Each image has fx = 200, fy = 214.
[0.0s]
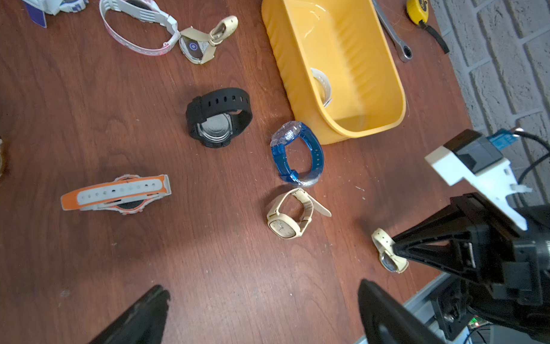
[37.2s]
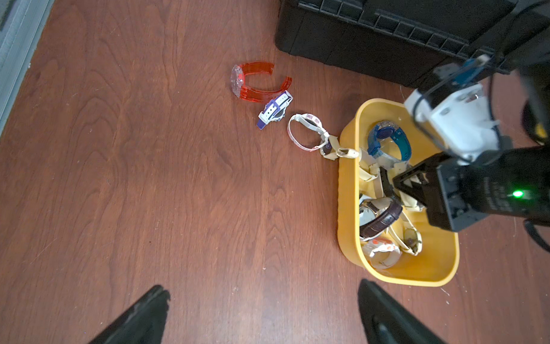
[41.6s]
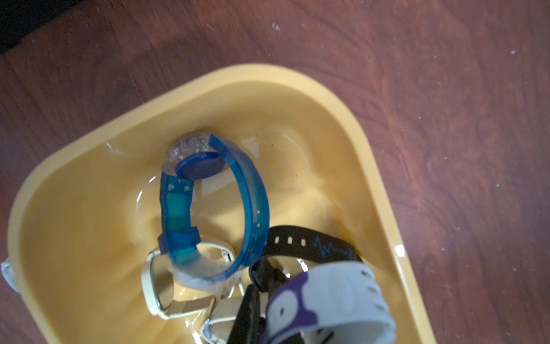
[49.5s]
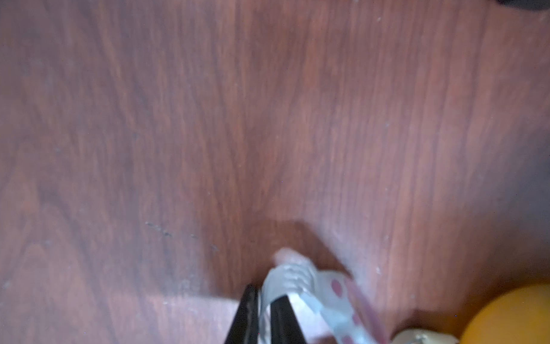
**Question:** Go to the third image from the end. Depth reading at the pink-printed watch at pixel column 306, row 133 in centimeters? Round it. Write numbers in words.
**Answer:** thirty-five centimetres

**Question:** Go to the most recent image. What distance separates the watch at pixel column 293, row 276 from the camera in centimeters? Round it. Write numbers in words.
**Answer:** nine centimetres

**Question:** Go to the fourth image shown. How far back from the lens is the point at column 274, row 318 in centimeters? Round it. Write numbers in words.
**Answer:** seven centimetres

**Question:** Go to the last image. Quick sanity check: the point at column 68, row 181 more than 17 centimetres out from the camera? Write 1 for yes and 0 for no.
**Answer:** 0

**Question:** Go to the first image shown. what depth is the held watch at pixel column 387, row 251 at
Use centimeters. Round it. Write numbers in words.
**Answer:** twenty-eight centimetres

